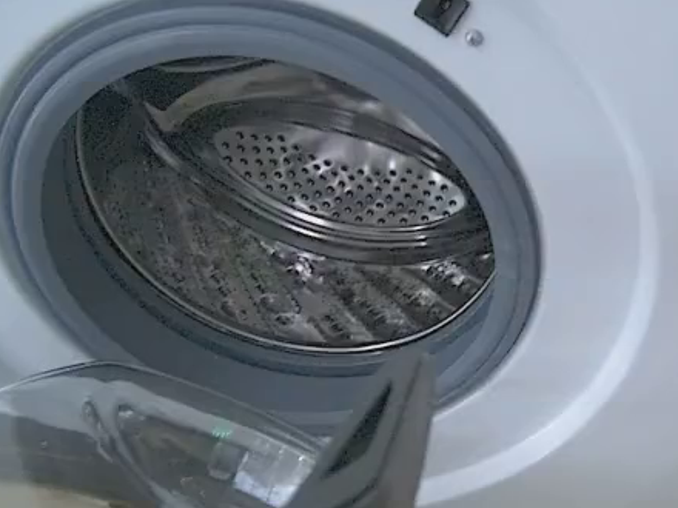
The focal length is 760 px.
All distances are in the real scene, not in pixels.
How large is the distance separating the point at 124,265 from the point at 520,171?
1.002 ft

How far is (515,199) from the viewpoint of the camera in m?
0.458

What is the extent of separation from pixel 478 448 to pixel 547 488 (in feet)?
0.222

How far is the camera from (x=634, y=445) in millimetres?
549

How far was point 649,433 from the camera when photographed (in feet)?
1.765

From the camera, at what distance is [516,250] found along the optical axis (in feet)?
1.572

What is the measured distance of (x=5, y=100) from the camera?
49.9cm

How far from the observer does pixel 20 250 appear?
0.562 meters

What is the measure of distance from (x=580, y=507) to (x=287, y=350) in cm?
27.7

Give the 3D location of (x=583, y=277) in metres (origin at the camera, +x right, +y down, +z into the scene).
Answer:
(0.157, 0.013, 0.485)

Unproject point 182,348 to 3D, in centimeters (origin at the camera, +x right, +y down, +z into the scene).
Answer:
(-11.3, 7.3, 62.9)

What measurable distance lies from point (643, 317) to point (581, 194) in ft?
0.326

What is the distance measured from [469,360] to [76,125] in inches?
11.29

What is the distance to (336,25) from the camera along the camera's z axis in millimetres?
425

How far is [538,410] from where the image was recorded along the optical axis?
566 millimetres

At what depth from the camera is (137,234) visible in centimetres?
60.9

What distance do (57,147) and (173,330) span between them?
0.572ft

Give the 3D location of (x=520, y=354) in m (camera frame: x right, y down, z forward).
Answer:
(0.127, 0.072, 0.538)
